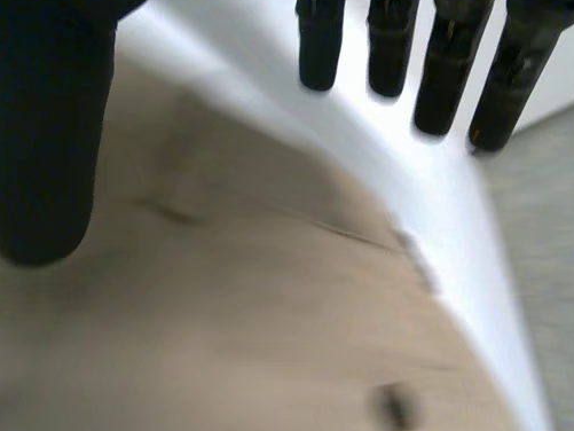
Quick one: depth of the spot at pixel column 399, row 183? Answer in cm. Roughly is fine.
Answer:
49 cm
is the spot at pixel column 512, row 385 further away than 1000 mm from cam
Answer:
no
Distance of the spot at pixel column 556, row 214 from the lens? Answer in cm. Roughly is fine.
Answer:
71 cm
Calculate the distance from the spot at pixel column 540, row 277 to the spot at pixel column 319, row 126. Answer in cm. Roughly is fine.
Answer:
50 cm
